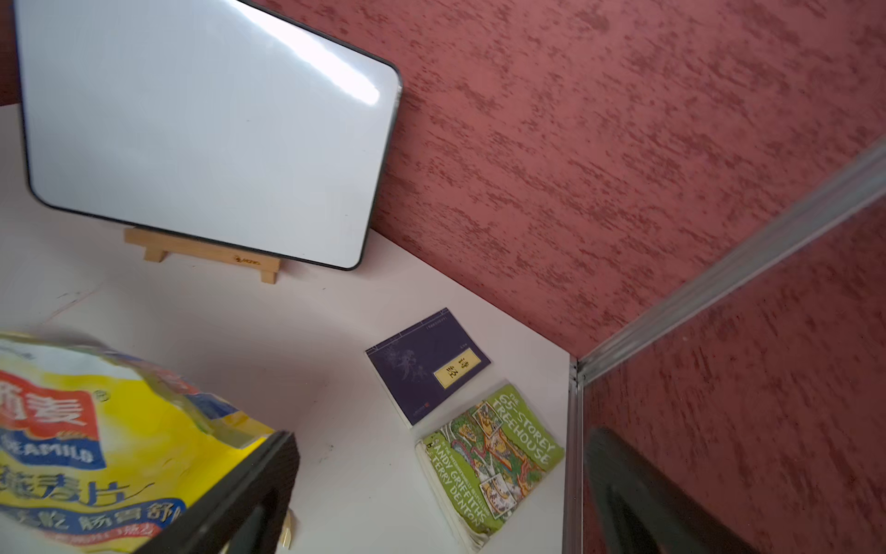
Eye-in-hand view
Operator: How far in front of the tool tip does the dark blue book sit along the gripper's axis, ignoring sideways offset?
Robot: The dark blue book is 346 mm ahead.
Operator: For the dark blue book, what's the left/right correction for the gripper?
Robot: 18 mm to the left, more or less.
